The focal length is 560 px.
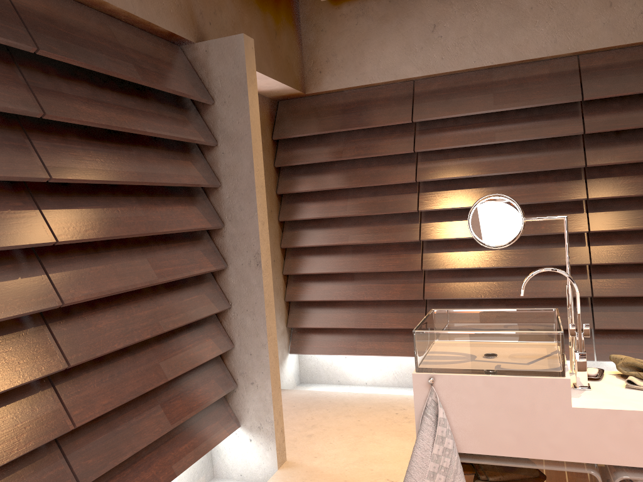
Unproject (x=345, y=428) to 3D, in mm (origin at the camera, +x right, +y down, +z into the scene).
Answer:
(128, 1019, 3016)

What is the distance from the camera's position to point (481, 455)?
1626 mm

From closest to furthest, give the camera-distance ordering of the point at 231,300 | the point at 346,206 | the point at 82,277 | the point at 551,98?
the point at 82,277 → the point at 231,300 → the point at 551,98 → the point at 346,206

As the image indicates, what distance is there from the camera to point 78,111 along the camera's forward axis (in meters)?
1.79

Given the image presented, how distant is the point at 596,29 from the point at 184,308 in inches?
109

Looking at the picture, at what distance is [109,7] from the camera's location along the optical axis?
208 centimetres

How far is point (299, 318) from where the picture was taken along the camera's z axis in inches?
155

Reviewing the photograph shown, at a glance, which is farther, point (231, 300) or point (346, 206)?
point (346, 206)

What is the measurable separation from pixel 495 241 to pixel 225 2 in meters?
1.92

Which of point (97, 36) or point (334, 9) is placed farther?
point (334, 9)

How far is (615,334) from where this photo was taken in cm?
327

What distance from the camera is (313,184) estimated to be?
12.5 feet

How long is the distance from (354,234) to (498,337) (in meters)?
2.23

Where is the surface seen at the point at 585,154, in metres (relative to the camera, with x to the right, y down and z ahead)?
(1.58, -0.52, 3.33)

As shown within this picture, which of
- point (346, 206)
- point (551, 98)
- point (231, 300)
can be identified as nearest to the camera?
point (231, 300)

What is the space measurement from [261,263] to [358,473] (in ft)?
3.41

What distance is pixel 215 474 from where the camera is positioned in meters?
2.71

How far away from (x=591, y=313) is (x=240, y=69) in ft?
8.23

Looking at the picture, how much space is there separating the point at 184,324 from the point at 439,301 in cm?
191

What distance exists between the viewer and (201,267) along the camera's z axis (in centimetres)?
241

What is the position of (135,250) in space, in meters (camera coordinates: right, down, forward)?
(-0.70, 0.03, 2.10)

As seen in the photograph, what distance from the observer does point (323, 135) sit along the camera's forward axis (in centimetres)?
384

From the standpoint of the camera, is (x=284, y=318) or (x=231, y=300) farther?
(x=284, y=318)
